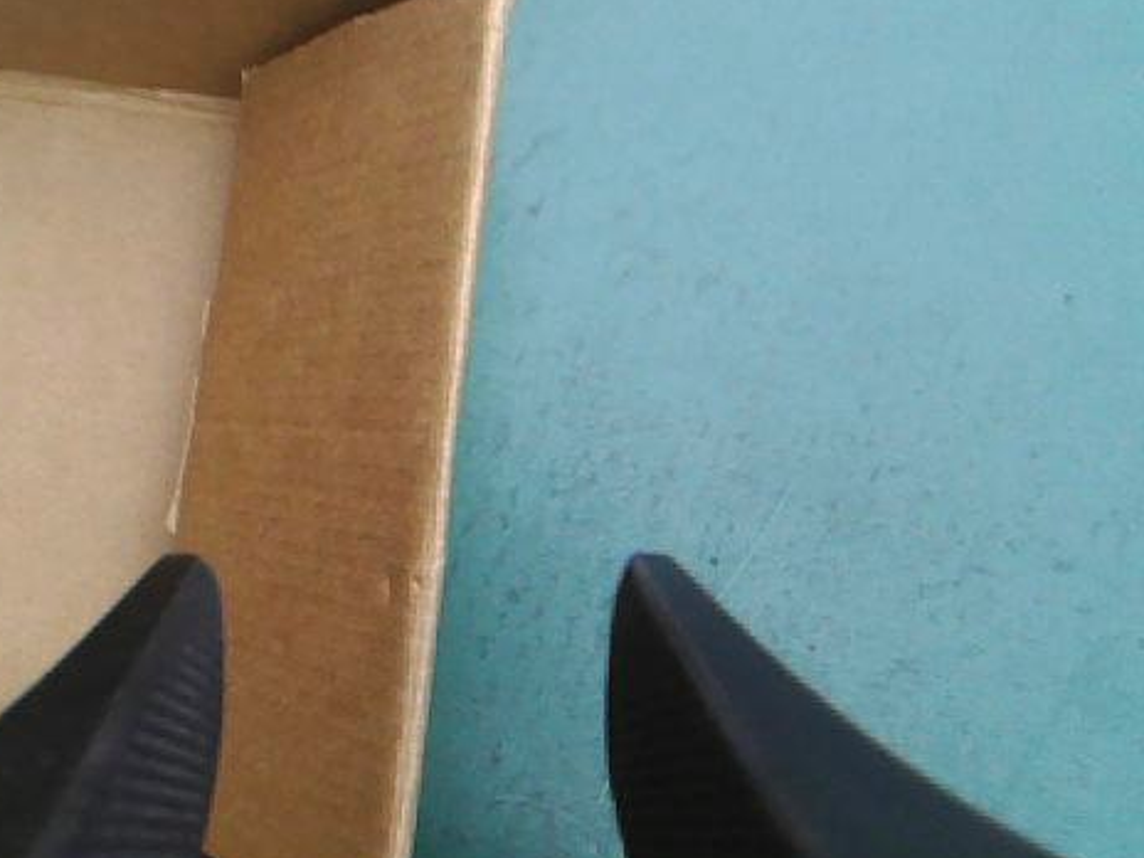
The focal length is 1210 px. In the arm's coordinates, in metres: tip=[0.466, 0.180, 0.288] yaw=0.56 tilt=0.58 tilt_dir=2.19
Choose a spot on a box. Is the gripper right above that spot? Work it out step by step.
Box: at (48, 196)
Where the gripper would land: (416, 622)
Error right in the picture: about -0.106 m
Error up in the picture: about 0.113 m
Picture right, in the arm's axes = (cos(yaw), sin(yaw)) = (cos(0.56), sin(0.56)) = (0.847, 0.531)
Picture up, in the arm's axes = (-sin(yaw), cos(yaw)) = (-0.531, 0.847)
Move = error right * picture right + error up * picture up = -0.106 * (0.847, 0.531) + 0.113 * (-0.531, 0.847) = (-0.150, 0.039) m
Goal = tip + move = (0.466, 0.180) + (-0.150, 0.039) = (0.316, 0.219) m
Distance to move = sqrt((-0.150)^2 + 0.039^2) = 0.155 m
Lined up (within 0.02 m)? 0.155 >= 0.02, so no
